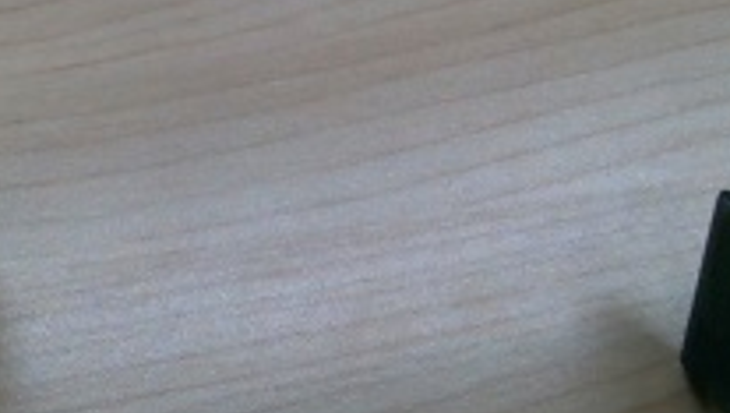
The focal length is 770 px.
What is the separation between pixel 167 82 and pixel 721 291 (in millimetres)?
74

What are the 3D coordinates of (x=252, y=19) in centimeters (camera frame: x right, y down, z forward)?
(-1.8, -2.9, 11.6)

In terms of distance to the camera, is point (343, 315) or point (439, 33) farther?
point (439, 33)

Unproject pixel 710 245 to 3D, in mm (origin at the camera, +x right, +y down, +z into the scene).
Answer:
(34, 4, 85)

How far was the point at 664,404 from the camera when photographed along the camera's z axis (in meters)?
0.10

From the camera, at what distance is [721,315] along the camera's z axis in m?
0.09

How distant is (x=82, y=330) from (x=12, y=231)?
0.02 m

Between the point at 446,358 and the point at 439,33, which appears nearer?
the point at 446,358

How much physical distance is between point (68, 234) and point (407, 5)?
0.204ft

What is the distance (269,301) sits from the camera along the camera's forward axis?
0.10 meters

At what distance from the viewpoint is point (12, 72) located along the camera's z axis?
10.6 centimetres

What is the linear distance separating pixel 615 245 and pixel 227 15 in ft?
0.21

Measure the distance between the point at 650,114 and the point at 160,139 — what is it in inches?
2.81

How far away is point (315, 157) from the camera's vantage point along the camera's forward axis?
0.11 metres

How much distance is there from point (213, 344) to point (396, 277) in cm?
2.6

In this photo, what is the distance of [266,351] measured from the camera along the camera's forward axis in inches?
3.80

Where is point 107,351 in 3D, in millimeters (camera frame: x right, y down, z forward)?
(-33, 18, 93)

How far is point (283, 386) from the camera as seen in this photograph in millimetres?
95

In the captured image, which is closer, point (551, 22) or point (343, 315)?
point (343, 315)

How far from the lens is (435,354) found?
100mm

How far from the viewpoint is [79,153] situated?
0.10 m
